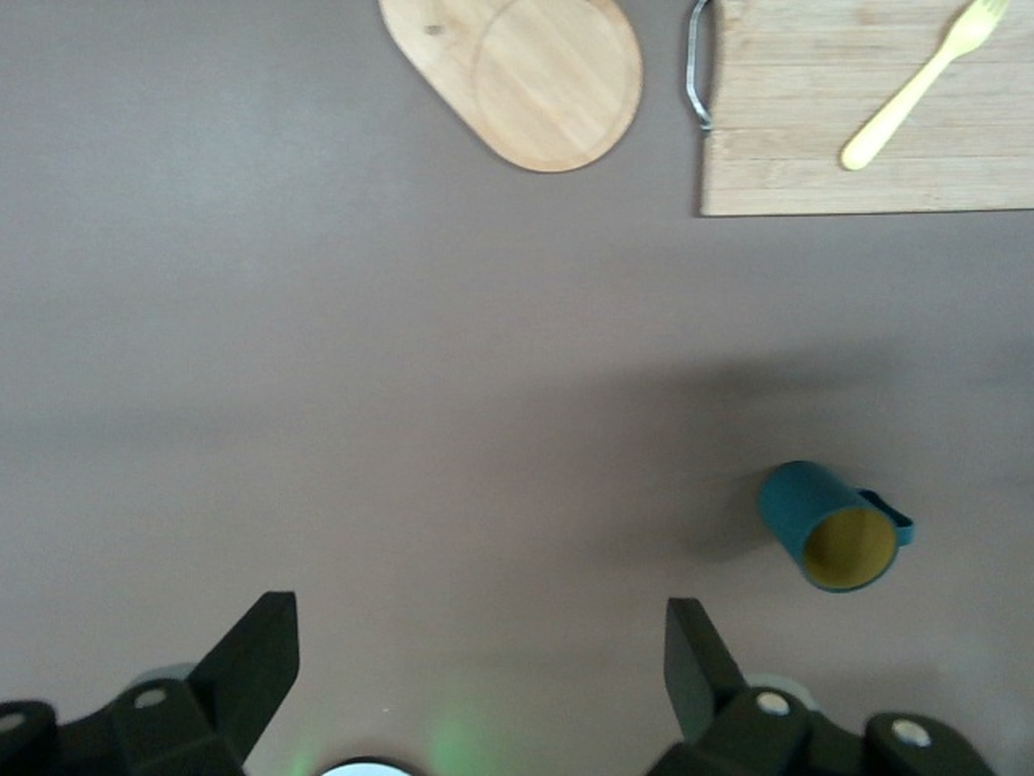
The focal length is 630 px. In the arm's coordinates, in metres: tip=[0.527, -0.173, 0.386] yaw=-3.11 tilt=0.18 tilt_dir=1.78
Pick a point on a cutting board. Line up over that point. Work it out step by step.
Cutting board: pixel (540, 76)
Going straight down, the gripper lands at: (495, 350)
Offset right in the image ≈ 0.040 m
Offset up in the image ≈ 0.214 m
Image right, in the arm's axes = (cos(yaw), sin(yaw)) = (cos(-3.11), sin(-3.11)) = (-1.000, -0.032)
Image up, in the arm's axes = (-sin(yaw), cos(yaw)) = (0.032, -1.000)
Move = offset right × image right + offset up × image up = 0.040 × (-1.000, -0.032) + 0.214 × (0.032, -1.000) = (-0.033, -0.215) m
Target = tip + move = (0.527, -0.173) + (-0.033, -0.215) = (0.494, -0.388) m
Distance to move = √((-0.033)² + (-0.215)²) = 0.218 m
Lined up to begin with (within 0.02 m)? 0.218 ≥ 0.02, so no
